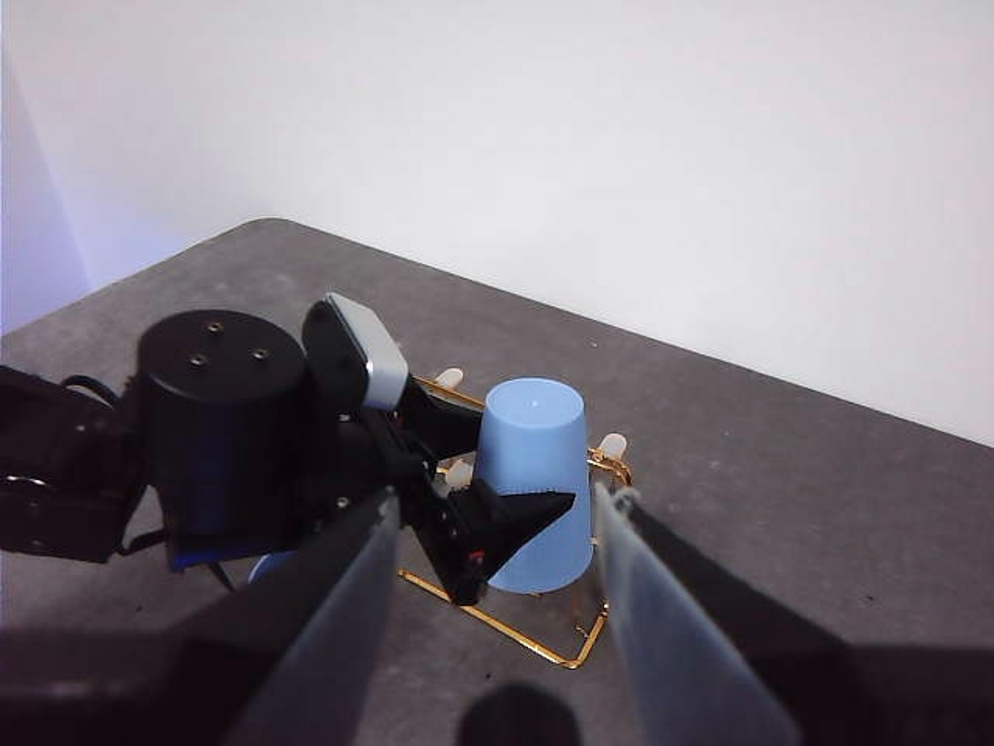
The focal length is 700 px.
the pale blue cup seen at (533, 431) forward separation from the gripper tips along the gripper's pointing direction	20 cm
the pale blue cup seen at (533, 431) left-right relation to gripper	right
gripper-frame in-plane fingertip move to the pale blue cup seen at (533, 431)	right: 1 cm and down: 8 cm
